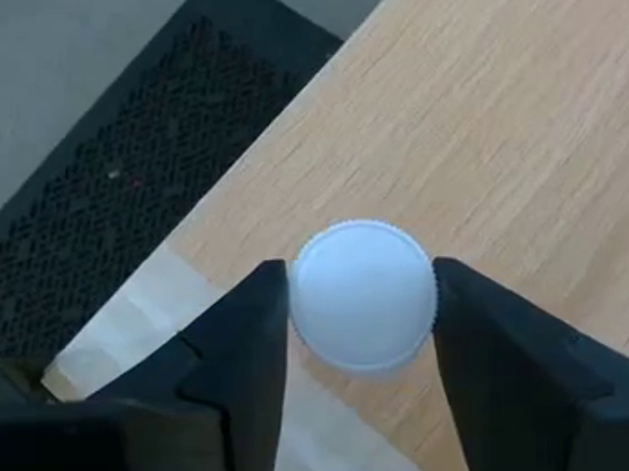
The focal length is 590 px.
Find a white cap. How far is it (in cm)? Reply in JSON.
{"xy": [364, 297], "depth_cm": 10.0}
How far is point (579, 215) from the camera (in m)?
0.163
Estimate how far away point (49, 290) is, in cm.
83.3
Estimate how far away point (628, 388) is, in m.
0.061
